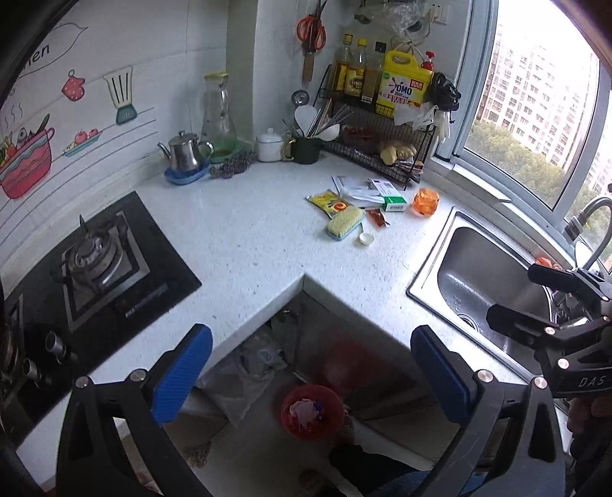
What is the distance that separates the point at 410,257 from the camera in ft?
1.453

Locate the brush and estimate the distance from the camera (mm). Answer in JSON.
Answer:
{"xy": [344, 224], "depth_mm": 454}

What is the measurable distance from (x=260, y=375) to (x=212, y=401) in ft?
0.742

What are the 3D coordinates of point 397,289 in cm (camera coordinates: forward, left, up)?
(38.6, -15.5, -5.9)

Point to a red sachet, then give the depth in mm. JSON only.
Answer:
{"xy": [377, 219], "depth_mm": 507}

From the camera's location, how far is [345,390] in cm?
69.1

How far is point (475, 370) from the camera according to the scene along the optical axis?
11.13 inches

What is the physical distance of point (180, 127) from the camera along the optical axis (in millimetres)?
560

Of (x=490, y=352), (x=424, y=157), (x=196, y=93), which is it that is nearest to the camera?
(x=490, y=352)

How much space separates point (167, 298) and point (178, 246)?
121 millimetres

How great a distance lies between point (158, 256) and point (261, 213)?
9.10 inches

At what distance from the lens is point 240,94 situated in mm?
562

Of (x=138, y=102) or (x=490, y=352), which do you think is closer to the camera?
(x=490, y=352)

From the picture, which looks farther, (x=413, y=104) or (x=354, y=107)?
(x=354, y=107)

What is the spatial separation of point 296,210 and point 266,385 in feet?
2.355

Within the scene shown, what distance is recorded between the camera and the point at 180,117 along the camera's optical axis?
53.7 centimetres

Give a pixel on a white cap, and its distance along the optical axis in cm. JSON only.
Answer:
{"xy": [366, 239], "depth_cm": 45.2}

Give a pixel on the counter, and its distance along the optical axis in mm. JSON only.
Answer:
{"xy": [249, 245], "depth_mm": 423}

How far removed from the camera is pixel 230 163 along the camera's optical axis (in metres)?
0.574

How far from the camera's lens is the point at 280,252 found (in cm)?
41.8

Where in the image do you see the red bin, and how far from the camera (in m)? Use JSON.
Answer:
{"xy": [312, 411], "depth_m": 0.850}

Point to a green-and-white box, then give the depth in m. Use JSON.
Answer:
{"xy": [394, 203], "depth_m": 0.525}

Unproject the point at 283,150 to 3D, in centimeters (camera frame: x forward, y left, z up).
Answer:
(63.1, 7.5, 31.0)
